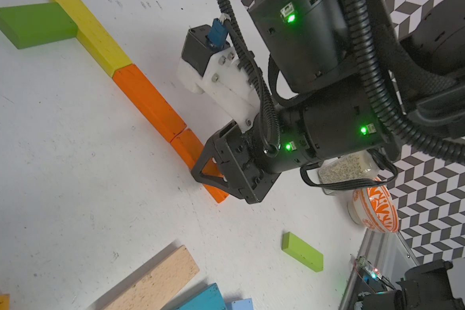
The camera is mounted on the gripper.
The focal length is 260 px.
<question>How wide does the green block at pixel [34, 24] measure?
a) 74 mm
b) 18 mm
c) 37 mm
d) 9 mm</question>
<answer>c)</answer>
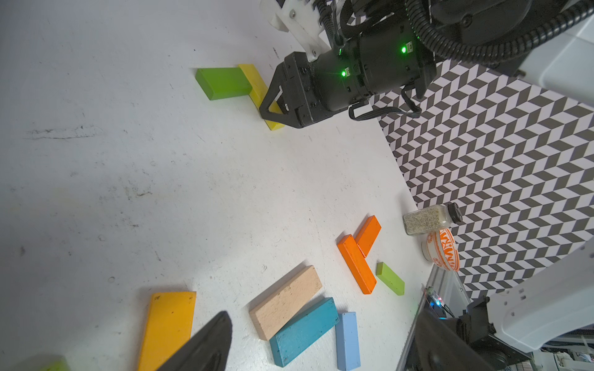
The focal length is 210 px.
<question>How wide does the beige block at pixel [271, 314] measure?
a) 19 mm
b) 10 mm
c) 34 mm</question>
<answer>c)</answer>
